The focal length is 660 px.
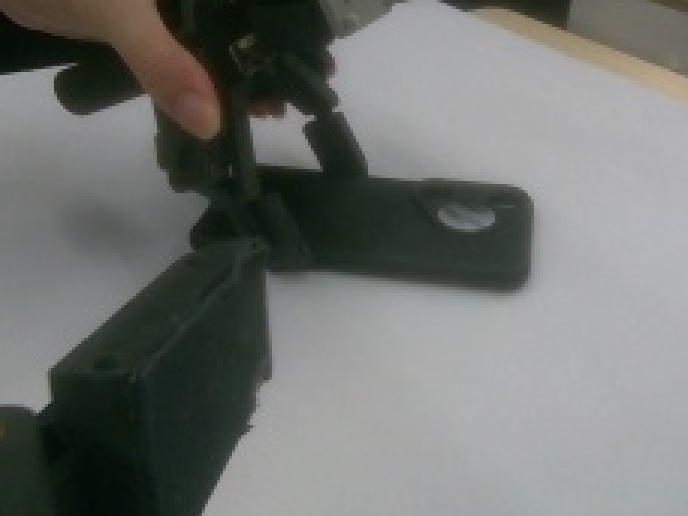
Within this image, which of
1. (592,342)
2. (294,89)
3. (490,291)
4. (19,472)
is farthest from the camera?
(294,89)

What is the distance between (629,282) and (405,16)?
0.41m

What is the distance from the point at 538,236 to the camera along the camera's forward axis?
329mm

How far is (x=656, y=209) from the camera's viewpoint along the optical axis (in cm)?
34.2

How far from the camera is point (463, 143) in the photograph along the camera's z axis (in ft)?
1.35

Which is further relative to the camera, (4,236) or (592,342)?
(4,236)

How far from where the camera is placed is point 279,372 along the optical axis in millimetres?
268

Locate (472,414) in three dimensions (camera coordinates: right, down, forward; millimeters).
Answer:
(48, 58, 242)

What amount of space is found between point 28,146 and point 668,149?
1.303 ft

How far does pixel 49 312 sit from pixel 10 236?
0.225ft

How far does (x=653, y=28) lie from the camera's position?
2049 mm

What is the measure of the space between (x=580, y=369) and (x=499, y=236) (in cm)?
8.3

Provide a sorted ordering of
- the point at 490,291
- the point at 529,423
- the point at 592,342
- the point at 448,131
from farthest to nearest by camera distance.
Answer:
the point at 448,131 > the point at 490,291 > the point at 592,342 > the point at 529,423

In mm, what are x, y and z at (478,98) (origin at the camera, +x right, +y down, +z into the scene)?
(98, -117, 466)

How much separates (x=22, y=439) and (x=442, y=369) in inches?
8.24

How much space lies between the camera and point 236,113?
286 mm

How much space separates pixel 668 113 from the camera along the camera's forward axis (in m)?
0.44

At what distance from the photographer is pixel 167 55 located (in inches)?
10.30

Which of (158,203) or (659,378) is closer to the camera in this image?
(659,378)

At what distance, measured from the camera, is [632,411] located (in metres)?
0.24

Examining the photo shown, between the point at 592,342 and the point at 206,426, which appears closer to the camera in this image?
the point at 206,426

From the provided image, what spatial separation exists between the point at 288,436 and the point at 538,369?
0.326ft

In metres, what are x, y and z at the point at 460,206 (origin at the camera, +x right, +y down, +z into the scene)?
(0.061, -0.027, 0.336)
